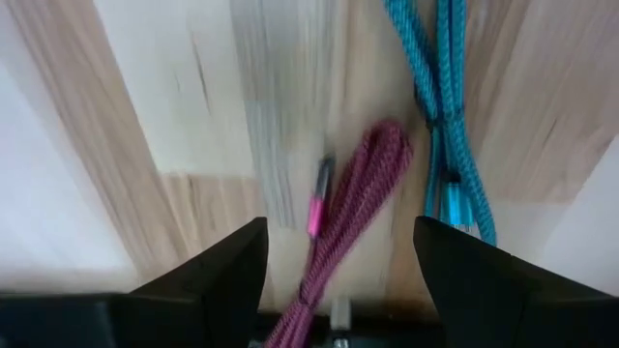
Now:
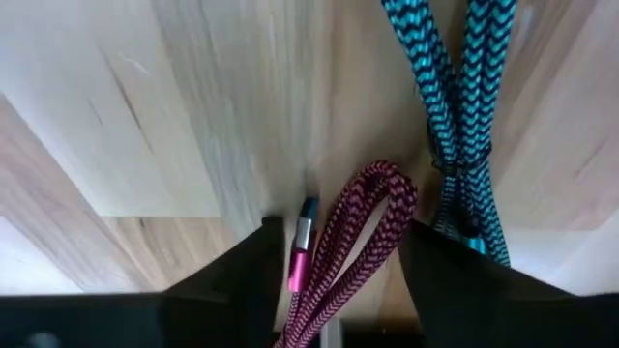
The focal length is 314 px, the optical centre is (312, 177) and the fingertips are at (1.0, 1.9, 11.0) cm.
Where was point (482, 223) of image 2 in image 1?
[460, 173]
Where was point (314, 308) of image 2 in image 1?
[326, 254]
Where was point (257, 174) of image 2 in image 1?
[287, 138]
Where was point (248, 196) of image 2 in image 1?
[277, 158]
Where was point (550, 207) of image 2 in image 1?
[527, 178]
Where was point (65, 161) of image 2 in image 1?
[143, 117]
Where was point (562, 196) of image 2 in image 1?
[534, 168]
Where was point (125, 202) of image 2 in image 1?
[182, 162]
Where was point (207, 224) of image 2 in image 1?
[243, 186]
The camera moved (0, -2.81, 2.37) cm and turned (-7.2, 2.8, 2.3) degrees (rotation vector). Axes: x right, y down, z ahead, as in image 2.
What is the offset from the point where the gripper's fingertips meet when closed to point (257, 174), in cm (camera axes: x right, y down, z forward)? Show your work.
In image 1: (287, 138)
Lens distortion: small
Corrected for the turn = (287, 138) rotated by (7.2, -2.8, -2.3) degrees = (268, 98)
Parallax in y = 98 - 174 = -76 px
Pixels from centre = 98 - 177 = -79 px
Depth = (focal length · move down - pixels from centre · move ahead) / parallax = (314 · (-2.81) - (-79) · 2.37) / (-76) = (-882.34 - (-187.23)) / (-76) = -695.11 / (-76) = 9.1 cm
Right of the camera = (x - centre x) · depth / focal length = (257 - 312) · 9.1 / 314 = -1.6 cm
Down from the camera = (y - centre y) · depth / focal length = (174 - 177) · 9.1 / 314 = -0.1 cm
From the fingertips = (right, down, depth) - fingertips = (-1.6, -0.1, 9.1) - (1.0, 1.9, 11.0) = (-2.6, -2.0, -1.9) cm
Between the fingers? no
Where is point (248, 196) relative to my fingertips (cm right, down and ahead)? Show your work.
In image 1: (277, 158)
Lens distortion: small
Corrected for the turn = (277, 158) rotated by (7.2, -2.8, -2.3) degrees = (259, 119)
Parallax in y = 119 - 196 = -77 px
Pixels from centre = 119 - 177 = -58 px
Depth = (focal length · move down - pixels from centre · move ahead) / parallax = (314 · (-2.81) - (-58) · 2.37) / (-77) = (-882.34 - (-137.46)) / (-77) = -744.88 / (-77) = 9.7 cm
Right of the camera = (x - centre x) · depth / focal length = (248 - 312) · 9.7 / 314 = -2.0 cm
Down from the camera = (y - centre y) · depth / focal length = (196 - 177) · 9.7 / 314 = 0.6 cm
From the fingertips = (right, down, depth) - fingertips = (-2.0, 0.6, 9.7) - (1.0, 1.9, 11.0) = (-3.0, -1.3, -1.3) cm
Between the fingers? maybe
